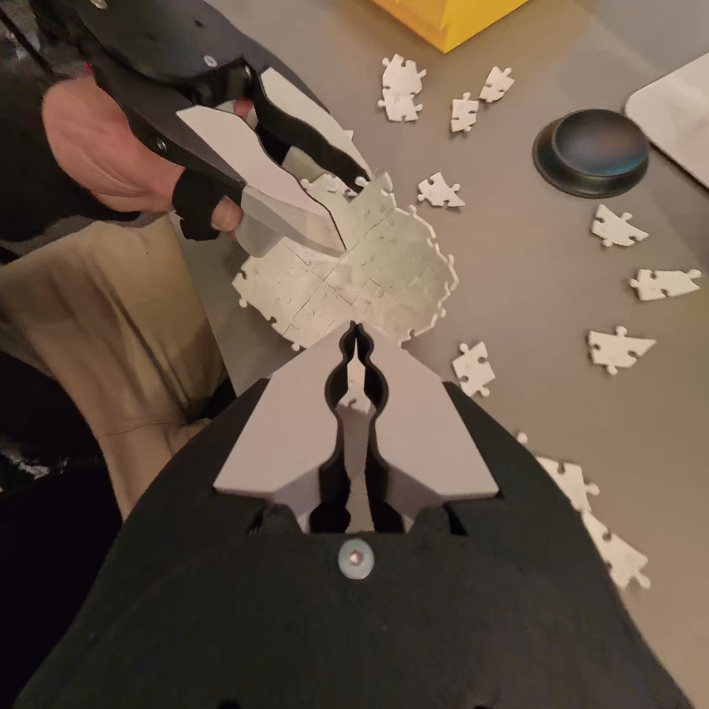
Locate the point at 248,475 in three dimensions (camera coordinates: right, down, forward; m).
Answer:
(-0.024, 0.027, 0.067)

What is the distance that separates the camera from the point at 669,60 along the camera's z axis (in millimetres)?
278

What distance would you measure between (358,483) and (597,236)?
0.265 metres

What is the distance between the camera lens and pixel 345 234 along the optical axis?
19.8cm

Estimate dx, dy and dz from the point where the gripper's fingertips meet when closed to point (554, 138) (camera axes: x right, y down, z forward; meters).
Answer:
(0.168, -0.166, 0.097)

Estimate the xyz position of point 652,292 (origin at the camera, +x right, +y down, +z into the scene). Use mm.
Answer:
(217, -45, 217)

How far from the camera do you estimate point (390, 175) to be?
0.269 m

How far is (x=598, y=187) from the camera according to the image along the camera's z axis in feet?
0.787

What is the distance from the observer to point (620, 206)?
0.241m

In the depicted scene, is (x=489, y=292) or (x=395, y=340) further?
(x=489, y=292)

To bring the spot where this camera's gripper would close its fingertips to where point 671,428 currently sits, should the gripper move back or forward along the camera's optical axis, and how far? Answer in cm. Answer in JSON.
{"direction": "forward", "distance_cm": 4.2}

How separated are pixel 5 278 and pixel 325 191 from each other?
0.319 m

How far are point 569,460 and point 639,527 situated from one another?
0.050 metres

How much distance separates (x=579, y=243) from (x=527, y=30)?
25.1 centimetres

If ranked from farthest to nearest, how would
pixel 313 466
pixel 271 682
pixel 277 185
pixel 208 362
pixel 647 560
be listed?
pixel 208 362 > pixel 647 560 > pixel 277 185 > pixel 313 466 > pixel 271 682

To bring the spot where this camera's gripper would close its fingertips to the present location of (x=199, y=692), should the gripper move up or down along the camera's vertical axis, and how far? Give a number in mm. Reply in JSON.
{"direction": "down", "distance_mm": 57}

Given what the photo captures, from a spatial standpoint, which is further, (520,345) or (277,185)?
(520,345)

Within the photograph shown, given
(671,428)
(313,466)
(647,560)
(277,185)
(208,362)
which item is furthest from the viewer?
(208,362)

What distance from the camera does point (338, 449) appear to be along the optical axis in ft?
0.242

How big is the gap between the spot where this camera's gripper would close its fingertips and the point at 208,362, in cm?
24.8

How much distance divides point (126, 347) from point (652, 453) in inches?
16.50

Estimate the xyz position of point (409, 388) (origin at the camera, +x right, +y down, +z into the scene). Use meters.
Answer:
(0.017, 0.011, 0.093)

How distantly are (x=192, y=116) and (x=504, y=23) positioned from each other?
37.2 centimetres

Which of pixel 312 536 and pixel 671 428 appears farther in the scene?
pixel 671 428

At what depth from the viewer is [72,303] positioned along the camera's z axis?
273 mm

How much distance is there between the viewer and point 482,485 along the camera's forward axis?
65 mm

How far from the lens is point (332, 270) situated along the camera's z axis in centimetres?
20.8
